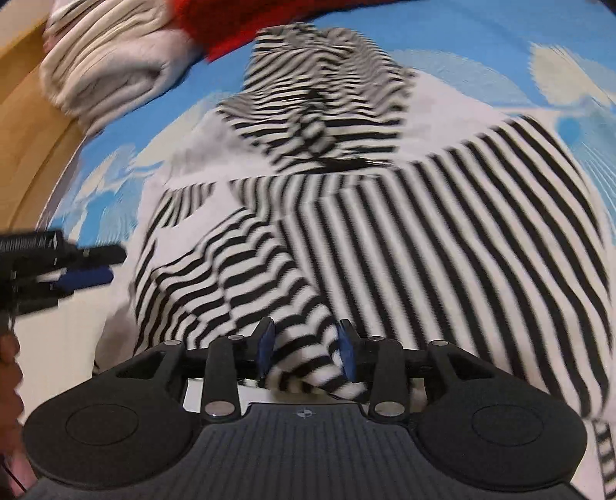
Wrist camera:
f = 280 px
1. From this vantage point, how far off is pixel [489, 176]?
Roughly 17 cm.
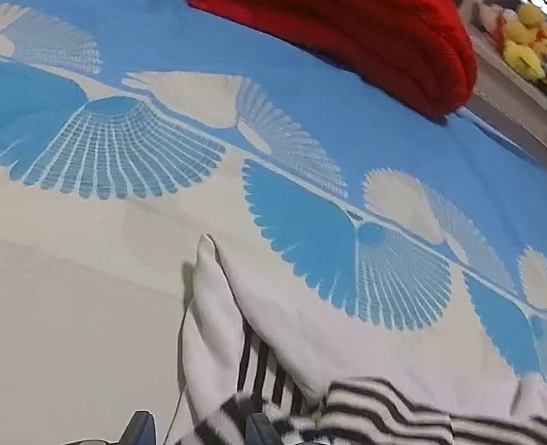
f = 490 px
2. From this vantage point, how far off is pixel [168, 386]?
Roughly 27 cm.
